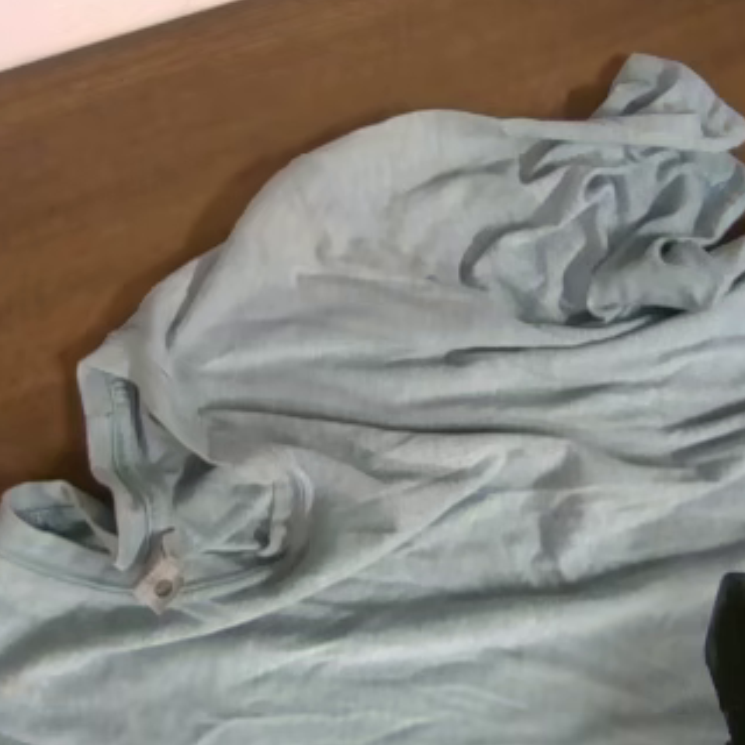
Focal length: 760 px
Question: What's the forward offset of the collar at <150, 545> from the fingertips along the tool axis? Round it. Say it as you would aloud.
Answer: Seventeen centimetres

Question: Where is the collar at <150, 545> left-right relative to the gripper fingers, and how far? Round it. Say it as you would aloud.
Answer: Left: eight centimetres

